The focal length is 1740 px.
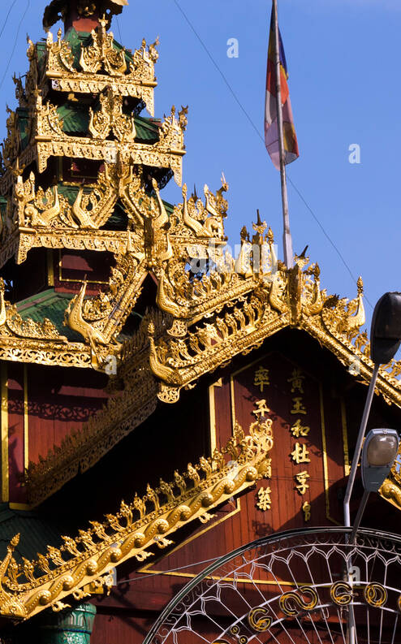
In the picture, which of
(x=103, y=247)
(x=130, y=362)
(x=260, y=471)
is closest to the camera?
(x=260, y=471)

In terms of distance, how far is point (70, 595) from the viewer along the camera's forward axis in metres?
19.9

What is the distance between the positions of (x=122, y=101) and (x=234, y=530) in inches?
500

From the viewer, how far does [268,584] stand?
21394mm

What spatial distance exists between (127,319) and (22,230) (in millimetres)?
2793

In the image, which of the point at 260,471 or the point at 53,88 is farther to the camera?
the point at 53,88

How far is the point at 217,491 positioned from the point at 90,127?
12.7 metres

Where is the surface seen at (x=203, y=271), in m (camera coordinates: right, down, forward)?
(0.05, -0.83, 28.78)

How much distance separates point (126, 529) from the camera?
2016cm

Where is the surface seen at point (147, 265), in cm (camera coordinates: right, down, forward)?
(-80, -86, 2634)

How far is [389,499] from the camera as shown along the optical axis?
20757mm

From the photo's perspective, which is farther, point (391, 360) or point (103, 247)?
point (103, 247)

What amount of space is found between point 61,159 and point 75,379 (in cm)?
553

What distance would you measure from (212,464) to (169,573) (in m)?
1.88

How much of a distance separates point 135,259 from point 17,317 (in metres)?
2.29

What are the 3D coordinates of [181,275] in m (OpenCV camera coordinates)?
(-0.26, -0.63, 23.77)

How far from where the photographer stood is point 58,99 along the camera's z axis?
32.1m

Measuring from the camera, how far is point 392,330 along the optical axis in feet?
59.6

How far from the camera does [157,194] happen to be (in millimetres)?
31414

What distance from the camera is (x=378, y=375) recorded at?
22097mm

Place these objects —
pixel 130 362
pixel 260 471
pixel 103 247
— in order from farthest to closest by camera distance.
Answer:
pixel 103 247 → pixel 130 362 → pixel 260 471

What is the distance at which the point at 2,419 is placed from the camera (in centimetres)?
2668

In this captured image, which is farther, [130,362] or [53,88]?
[53,88]
